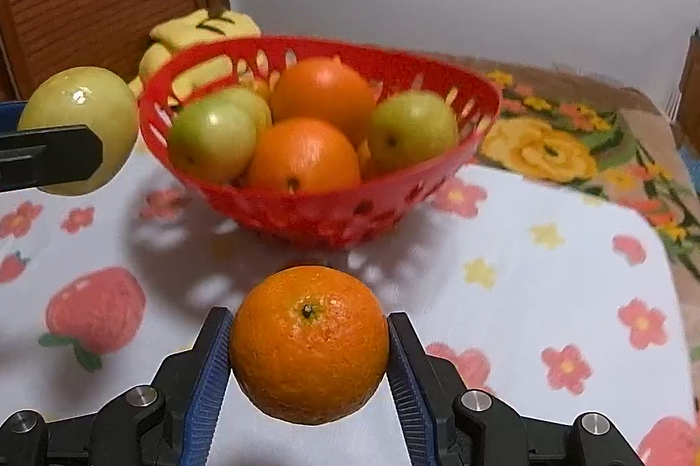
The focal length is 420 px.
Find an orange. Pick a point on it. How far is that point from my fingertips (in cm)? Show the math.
Where the fingertips would meet: pixel (311, 325), depth ≈ 12.9 cm
Orange: pixel (309, 341), depth ≈ 9.8 cm
Ahead = object depth - fingertip depth = 9.8 - 12.9 = -3.1 cm
Right of the fingertips ≈ -0.1 cm
Down from the fingertips ≈ -0.5 cm
Straight-line distance = sqrt(ahead^2 + right^2 + down^2) = sqrt((-3.1)^2 + (-0.1)^2 + (-0.5)^2) = 3.1 cm
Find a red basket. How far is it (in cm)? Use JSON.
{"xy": [338, 219], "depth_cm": 21.1}
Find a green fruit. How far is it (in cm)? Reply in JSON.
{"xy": [413, 125], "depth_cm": 23.8}
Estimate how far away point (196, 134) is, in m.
0.22
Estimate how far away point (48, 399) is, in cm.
19.7
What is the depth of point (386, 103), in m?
0.25
